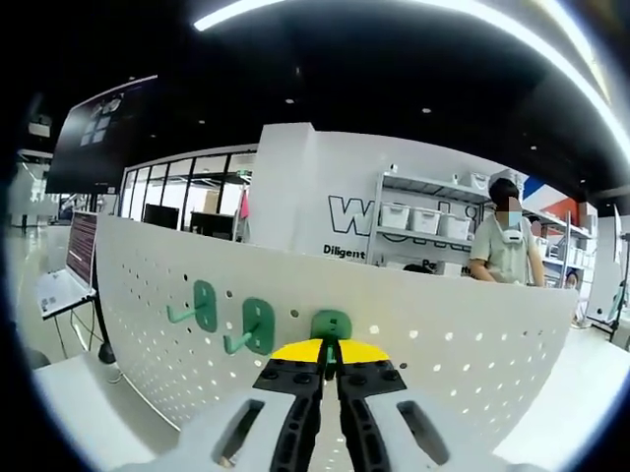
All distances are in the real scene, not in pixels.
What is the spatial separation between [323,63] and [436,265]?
2.682 metres

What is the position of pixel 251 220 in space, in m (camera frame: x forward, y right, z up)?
(2.608, -0.997, 0.277)

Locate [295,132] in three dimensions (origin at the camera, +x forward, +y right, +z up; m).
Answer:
(2.540, -0.430, 1.493)

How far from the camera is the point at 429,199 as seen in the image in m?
2.408

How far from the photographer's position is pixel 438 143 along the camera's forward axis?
7.641 feet

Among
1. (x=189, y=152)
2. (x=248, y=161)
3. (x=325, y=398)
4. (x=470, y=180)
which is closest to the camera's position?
(x=325, y=398)

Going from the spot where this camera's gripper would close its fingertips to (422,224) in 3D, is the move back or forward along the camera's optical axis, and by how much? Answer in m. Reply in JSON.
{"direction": "forward", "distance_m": 1.789}

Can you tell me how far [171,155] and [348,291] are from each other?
5659 millimetres

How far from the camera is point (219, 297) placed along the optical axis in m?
0.137

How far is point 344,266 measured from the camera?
119 millimetres

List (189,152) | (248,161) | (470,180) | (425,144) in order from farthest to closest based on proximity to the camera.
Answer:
1. (189,152)
2. (248,161)
3. (425,144)
4. (470,180)

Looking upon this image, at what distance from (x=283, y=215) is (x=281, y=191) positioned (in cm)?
32.2

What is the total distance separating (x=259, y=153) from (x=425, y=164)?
2.258m

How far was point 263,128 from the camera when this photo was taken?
260.7cm

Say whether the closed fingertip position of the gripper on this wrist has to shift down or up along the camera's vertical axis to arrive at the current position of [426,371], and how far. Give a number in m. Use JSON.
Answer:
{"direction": "down", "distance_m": 0.033}

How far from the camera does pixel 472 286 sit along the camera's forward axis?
10.5cm

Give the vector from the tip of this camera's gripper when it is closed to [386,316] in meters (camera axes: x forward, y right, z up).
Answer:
(-0.012, 0.024, 0.011)

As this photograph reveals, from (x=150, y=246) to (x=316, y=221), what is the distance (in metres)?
2.521

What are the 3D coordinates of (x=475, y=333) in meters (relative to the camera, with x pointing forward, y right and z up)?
(0.104, 0.100, -0.062)

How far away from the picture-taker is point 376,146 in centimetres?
251.9

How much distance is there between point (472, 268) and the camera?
1.042 meters

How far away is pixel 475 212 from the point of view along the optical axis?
7.595ft

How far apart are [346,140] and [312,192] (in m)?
0.864

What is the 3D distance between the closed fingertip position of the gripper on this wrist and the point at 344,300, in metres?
0.022

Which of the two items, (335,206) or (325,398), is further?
(335,206)

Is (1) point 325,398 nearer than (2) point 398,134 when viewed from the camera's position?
Yes

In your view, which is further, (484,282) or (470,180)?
(470,180)
